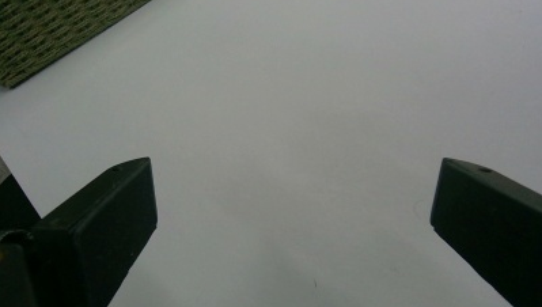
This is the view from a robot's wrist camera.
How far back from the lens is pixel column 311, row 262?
0.187 m.

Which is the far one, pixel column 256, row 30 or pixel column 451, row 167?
Pixel column 256, row 30.

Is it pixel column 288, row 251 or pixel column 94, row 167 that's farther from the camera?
Pixel column 94, row 167.

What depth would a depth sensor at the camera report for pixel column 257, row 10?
0.359 m.

